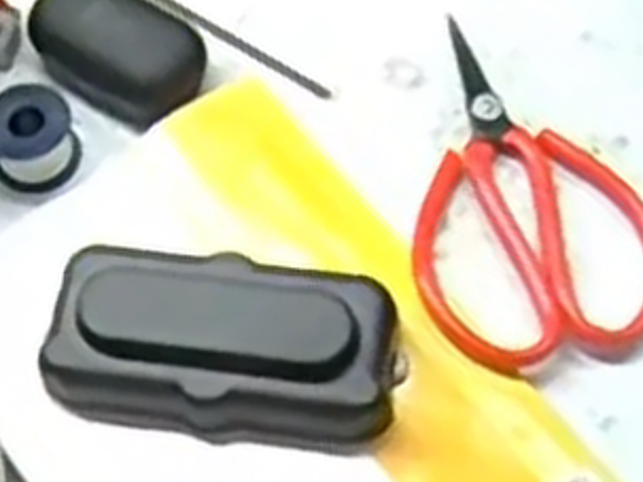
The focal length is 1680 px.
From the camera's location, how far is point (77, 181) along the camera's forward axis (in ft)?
1.817

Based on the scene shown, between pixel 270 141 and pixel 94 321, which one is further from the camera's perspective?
pixel 270 141

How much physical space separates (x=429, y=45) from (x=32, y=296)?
162 mm

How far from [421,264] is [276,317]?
6.1 centimetres

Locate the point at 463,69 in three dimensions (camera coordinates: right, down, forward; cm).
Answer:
(4.8, -5.9, 57.7)

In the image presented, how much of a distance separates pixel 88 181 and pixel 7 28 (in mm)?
68

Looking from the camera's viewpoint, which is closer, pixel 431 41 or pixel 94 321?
pixel 94 321

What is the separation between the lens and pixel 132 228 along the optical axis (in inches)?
21.47

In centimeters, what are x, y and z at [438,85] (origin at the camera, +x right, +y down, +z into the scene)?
(4.0, -5.3, 57.4)

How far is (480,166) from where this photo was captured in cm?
55.9

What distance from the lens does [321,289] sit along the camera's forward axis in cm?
50.8

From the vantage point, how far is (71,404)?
518 mm

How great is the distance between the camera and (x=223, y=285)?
1.671 ft

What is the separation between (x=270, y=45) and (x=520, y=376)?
149mm

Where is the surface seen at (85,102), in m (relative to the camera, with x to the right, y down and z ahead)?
(-0.081, -0.047, 0.573)

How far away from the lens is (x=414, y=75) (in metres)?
0.579

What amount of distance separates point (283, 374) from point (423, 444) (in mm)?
49

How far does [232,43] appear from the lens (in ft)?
1.916

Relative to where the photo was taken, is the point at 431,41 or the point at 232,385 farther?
the point at 431,41

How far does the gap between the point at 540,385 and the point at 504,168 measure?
7.7 cm

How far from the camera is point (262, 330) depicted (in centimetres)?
49.9
